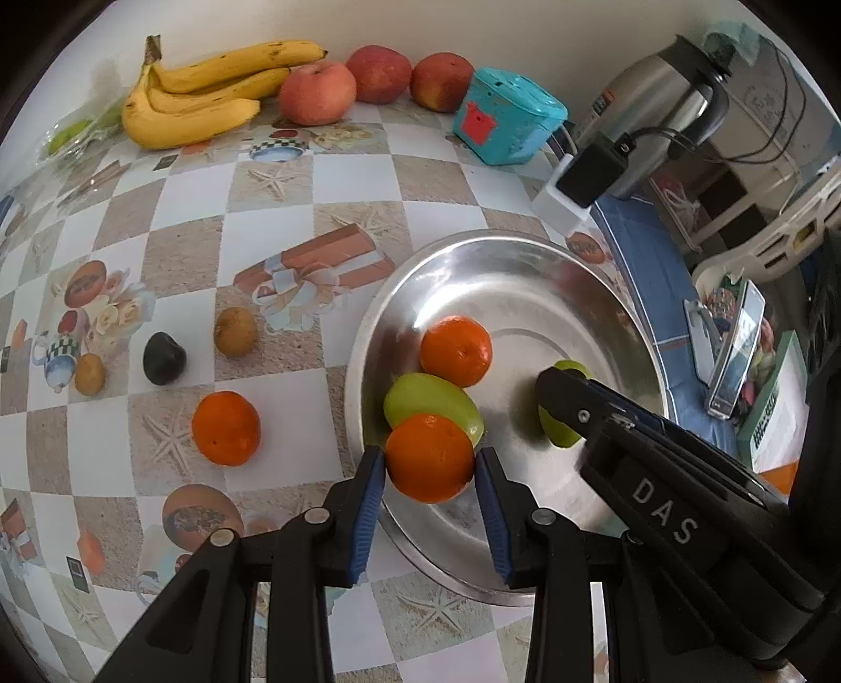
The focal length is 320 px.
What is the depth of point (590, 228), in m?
0.284
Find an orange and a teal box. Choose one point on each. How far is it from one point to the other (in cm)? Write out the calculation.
Orange: at (427, 449), depth ~ 11.4 cm
Teal box: at (506, 117), depth ~ 21.0 cm
Offset across the image ~ 25.7 cm
Depth offset = 21.0 - 11.4 = 9.6 cm
Total distance = sqrt(offset across the image**2 + depth offset**2) = sqrt(25.7**2 + 9.6**2) = 27.4 cm
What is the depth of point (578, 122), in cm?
29.9
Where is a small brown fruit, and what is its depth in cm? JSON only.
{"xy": [235, 333], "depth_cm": 14.3}
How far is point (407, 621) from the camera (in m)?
0.143
